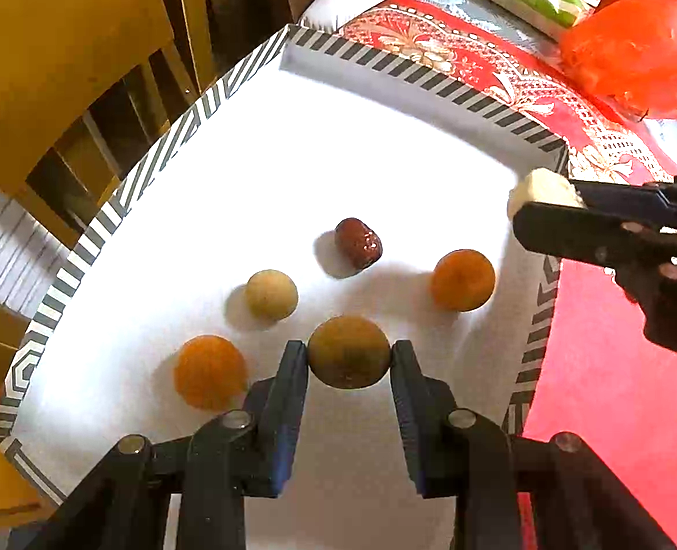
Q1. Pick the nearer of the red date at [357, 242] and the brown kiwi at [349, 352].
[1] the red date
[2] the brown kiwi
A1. 2

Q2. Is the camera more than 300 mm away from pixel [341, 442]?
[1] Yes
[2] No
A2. 2

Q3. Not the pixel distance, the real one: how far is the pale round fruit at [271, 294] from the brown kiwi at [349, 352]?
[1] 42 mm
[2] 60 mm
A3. 2

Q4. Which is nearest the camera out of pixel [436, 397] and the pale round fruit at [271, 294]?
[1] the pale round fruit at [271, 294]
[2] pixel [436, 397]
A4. 2

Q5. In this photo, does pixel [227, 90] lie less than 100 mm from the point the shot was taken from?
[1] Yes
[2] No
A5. 2

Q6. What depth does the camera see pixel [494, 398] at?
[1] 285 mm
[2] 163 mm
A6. 2

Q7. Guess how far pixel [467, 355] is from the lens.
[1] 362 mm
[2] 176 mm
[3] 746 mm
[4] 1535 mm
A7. 2

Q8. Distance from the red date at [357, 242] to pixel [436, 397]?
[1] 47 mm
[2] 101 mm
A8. 2

